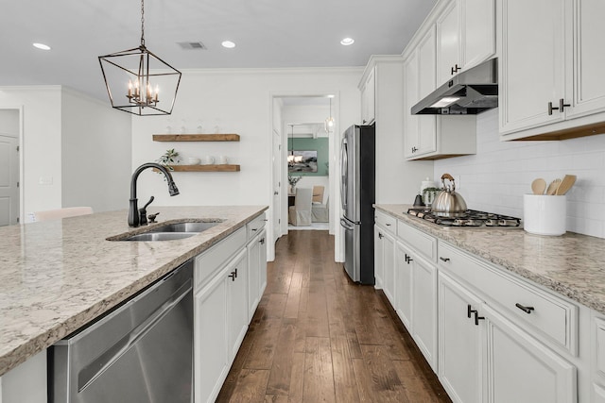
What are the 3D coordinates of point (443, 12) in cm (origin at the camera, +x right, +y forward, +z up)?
(102, 245, 137)

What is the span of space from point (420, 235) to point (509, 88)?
0.90 m

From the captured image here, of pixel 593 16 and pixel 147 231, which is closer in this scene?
pixel 593 16

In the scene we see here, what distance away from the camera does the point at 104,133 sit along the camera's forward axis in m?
7.00

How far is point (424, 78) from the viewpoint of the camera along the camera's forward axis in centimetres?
287

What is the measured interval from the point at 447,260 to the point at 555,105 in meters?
0.78

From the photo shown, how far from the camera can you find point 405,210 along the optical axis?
2842 millimetres

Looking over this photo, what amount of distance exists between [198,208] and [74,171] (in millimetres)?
4314

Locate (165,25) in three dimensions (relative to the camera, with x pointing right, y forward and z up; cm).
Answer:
(-137, 340, 178)

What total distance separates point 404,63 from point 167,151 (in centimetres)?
327

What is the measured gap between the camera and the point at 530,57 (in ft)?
4.87

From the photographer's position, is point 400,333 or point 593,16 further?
point 400,333

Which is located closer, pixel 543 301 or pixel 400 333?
pixel 543 301

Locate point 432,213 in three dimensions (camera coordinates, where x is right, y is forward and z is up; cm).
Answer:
(88, 229, -8)

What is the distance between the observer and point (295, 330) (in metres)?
2.54

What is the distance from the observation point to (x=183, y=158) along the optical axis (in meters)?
4.79

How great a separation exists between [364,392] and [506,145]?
1.75 m

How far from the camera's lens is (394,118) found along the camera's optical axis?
358 cm

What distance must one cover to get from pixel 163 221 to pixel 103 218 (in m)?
0.41

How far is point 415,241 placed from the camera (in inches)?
83.9

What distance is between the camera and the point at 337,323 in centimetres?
267

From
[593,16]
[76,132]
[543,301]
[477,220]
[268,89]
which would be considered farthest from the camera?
[76,132]

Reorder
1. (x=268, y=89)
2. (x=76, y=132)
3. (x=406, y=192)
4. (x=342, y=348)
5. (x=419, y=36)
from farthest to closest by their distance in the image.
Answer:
1. (x=76, y=132)
2. (x=268, y=89)
3. (x=406, y=192)
4. (x=419, y=36)
5. (x=342, y=348)
